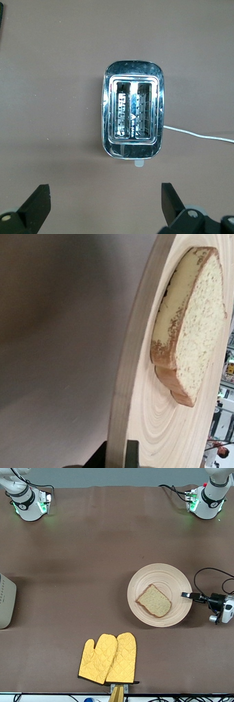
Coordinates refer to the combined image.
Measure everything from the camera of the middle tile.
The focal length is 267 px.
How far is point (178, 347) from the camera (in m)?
0.15
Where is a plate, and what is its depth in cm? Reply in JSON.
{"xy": [166, 432], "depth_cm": 22.4}
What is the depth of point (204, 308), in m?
0.17
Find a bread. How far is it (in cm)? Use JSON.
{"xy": [197, 328], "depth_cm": 17.3}
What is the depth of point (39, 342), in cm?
21.4
